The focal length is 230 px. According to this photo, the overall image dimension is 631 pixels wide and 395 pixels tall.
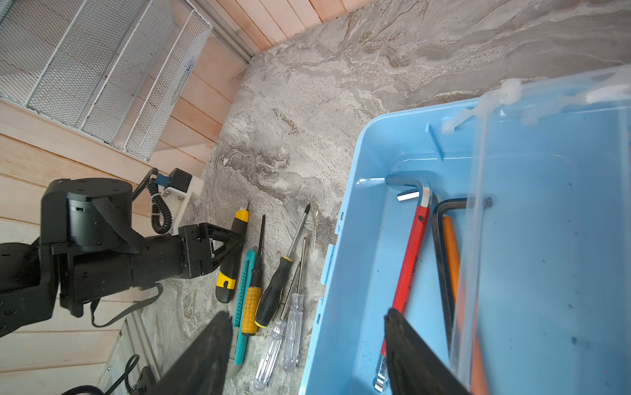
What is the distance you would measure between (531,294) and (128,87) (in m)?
0.703

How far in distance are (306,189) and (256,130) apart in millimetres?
227

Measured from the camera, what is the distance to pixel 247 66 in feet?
2.112

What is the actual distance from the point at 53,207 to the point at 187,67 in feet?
1.339

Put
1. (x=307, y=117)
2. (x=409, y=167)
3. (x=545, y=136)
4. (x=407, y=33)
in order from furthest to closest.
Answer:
(x=307, y=117) → (x=407, y=33) → (x=409, y=167) → (x=545, y=136)

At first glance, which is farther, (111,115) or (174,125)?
(174,125)

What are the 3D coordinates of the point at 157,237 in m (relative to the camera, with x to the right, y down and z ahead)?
(-0.205, 0.048, 0.289)

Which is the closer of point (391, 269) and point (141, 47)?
point (391, 269)

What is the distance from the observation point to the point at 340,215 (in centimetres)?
20.7

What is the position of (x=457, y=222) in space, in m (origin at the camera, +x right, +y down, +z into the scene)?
(0.126, 0.020, 0.213)

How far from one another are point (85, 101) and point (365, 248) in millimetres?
590

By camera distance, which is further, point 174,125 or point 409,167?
point 174,125

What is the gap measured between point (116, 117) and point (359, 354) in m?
0.607

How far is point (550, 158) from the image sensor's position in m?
0.190

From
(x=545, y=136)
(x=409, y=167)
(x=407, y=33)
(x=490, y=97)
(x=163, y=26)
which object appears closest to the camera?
(x=490, y=97)

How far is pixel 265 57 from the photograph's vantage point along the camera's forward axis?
59.0cm

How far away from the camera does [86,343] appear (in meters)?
0.538

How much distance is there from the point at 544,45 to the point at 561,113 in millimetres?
131

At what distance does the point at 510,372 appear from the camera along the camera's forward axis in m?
0.167

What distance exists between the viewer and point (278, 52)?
55.5cm

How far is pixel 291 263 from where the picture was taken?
12.13 inches

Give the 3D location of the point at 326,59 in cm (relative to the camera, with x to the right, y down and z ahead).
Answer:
(1.9, -23.8, 42.0)

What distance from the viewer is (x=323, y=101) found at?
0.385 meters
